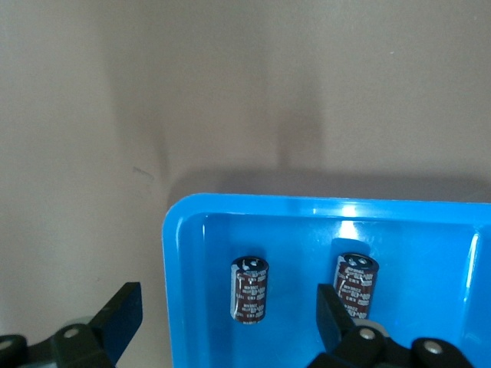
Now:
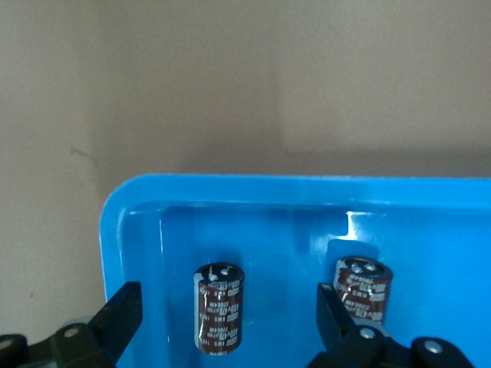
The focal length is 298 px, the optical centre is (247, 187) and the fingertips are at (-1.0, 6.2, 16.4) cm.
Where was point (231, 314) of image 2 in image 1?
[260, 294]
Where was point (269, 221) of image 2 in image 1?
[287, 226]
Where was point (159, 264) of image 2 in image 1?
[202, 256]
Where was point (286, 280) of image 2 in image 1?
[300, 269]
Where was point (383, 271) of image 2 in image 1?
[372, 264]
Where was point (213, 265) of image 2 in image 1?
[245, 258]
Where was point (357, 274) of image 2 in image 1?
[353, 266]
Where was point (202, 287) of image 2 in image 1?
[238, 275]
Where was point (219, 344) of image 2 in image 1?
[250, 316]
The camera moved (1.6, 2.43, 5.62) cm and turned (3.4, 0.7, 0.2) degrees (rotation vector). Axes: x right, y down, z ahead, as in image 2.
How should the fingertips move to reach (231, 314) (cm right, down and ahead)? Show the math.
Same point in image 1: (260, 294)
Lens distortion: small
Without the rotation = (260, 294) rotated by (-3.4, -0.7, -0.2) degrees = (257, 314)
Shift in x = 257 − 231 = 26 px
Pixels from centre = 257 − 247 = 10 px
Depth = (focal length × move right − pixels from centre × move ahead) ÷ shift = (298 × 1.6 − 10 × 5.62) ÷ 26 = (476.8 − 56.2) ÷ 26 = 420.6 ÷ 26 = 16.2 cm
Right of the camera = (x − centre x) × depth ÷ focal length = (231 − 247) × 16.2 ÷ 298 = -0.9 cm
Down from the camera = (y − centre y) × depth ÷ focal length = (314 − 187) × 16.2 ÷ 298 = 6.9 cm
Offset = (right, down, depth) − fingertips = (-0.9, 6.9, 16.2) − (-1.0, 6.2, 16.4) = (0.1, 0.7, -0.2) cm
If I closed now, would that point be between the fingertips? yes
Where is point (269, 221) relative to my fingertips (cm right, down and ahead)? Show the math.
Same point in image 1: (287, 226)
Lens distortion: small
Without the rotation = (287, 226) rotated by (-3.4, -0.7, -0.2) degrees = (284, 244)
Shift in y = 244 − 221 = 23 px
Pixels from centre = 244 − 187 = 57 px
Depth = (focal length × move down − pixels from centre × move ahead) ÷ shift = (298 × 2.43 − 57 × 5.62) ÷ 23 = (724.14 − 320.34) ÷ 23 = 403.8 ÷ 23 = 17.6 cm
Right of the camera = (x − centre x) × depth ÷ focal length = (269 − 247) × 17.6 ÷ 298 = 1.3 cm
Down from the camera = (y − centre y) × depth ÷ focal length = (221 − 187) × 17.6 ÷ 298 = 2.0 cm
Offset = (right, down, depth) − fingertips = (1.3, 2.0, 17.6) − (-1.0, 6.2, 16.4) = (2.3, -4.2, 1.2) cm
If I closed now, would that point be between the fingertips? no
